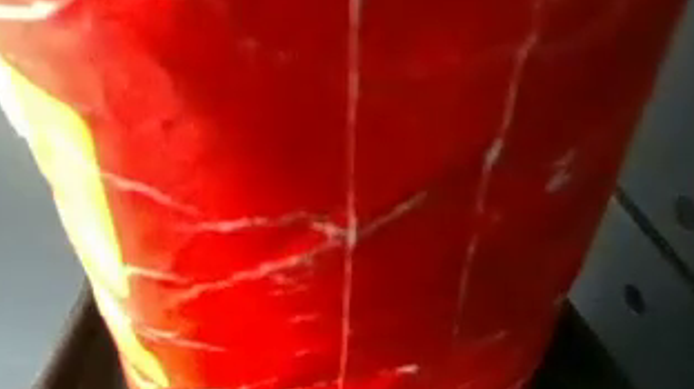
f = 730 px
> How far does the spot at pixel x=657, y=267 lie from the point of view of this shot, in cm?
13.3
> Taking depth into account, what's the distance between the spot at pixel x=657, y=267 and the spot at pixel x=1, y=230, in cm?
17.7
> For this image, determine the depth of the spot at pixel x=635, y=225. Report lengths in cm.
13.6
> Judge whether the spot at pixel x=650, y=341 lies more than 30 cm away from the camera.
no
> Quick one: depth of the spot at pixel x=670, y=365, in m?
0.134
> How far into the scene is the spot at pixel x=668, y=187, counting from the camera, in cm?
12.5
